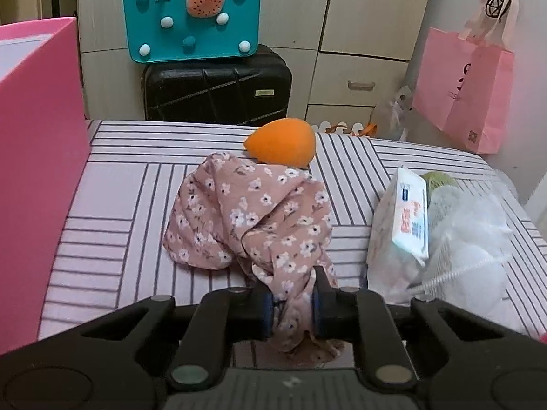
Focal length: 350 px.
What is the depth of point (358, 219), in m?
0.242
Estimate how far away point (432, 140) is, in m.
0.986
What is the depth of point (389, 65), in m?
1.085
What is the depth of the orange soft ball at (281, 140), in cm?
25.7
